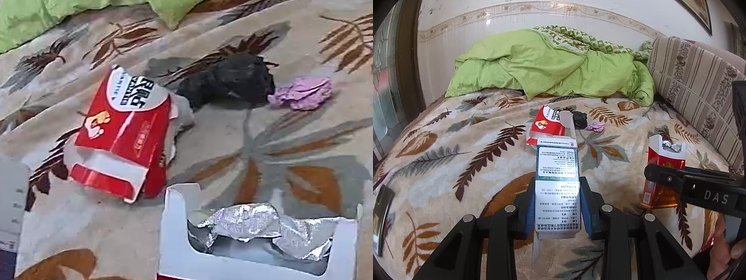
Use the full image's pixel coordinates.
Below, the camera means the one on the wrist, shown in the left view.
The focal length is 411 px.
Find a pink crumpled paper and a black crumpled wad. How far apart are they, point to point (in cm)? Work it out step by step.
Pink crumpled paper: pixel (305, 91), depth ~ 30.4 cm
Black crumpled wad: pixel (231, 82), depth ~ 31.5 cm
Gap in the image plane ~ 5.7 cm
Depth gap = 31.5 - 30.4 = 1.1 cm
Distance = sqrt(gap in the image plane**2 + depth gap**2) = sqrt(5.7**2 + 1.1**2) = 5.8 cm
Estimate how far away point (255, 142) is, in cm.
30.1
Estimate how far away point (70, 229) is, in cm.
28.4
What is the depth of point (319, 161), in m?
0.271
